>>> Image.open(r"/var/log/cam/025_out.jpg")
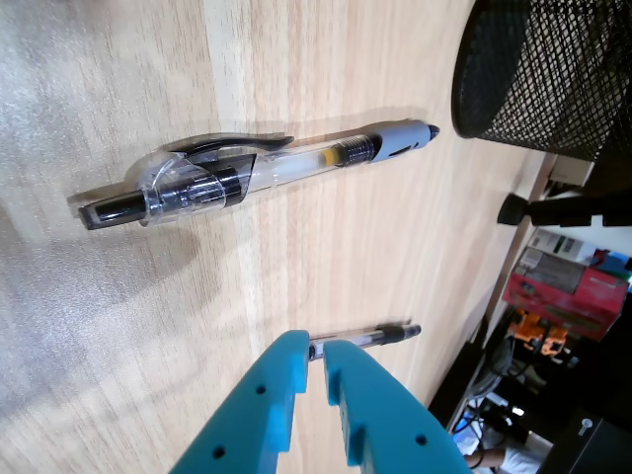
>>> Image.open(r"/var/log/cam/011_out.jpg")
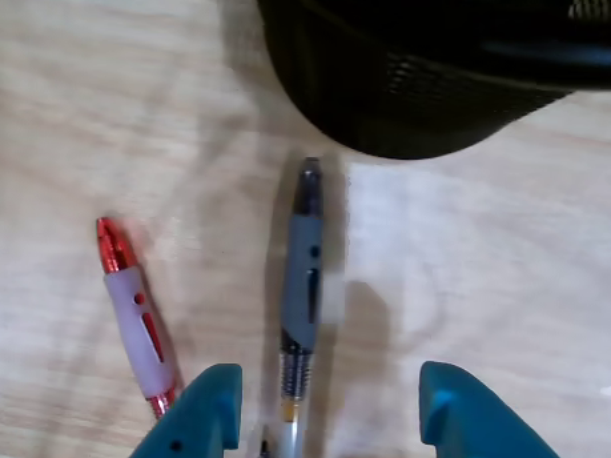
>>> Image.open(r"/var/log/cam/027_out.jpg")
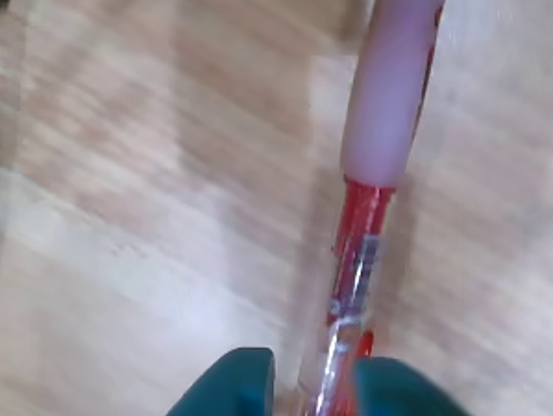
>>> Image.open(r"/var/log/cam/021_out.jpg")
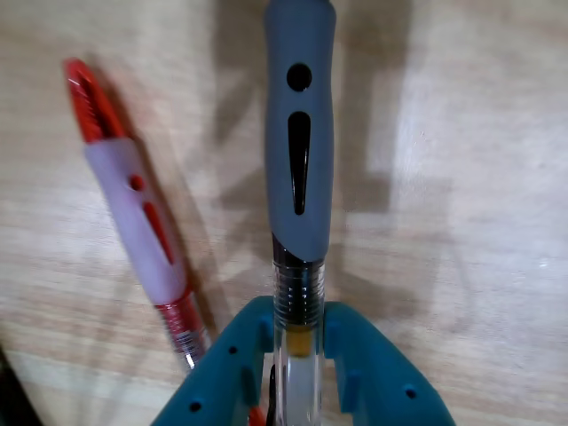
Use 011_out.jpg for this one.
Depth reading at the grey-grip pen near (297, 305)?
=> 0.139 meters.
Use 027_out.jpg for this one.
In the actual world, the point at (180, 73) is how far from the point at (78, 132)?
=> 0.028 meters.
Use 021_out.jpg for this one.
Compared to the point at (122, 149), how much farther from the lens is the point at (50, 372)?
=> 0.055 meters.
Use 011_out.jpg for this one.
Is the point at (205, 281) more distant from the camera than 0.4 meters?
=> No.
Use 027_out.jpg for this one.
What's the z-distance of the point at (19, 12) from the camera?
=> 0.142 meters.
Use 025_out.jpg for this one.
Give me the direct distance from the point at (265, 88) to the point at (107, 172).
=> 0.064 meters.
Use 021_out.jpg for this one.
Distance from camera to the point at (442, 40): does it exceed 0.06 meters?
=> Yes.
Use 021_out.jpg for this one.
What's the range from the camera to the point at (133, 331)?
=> 0.162 meters.
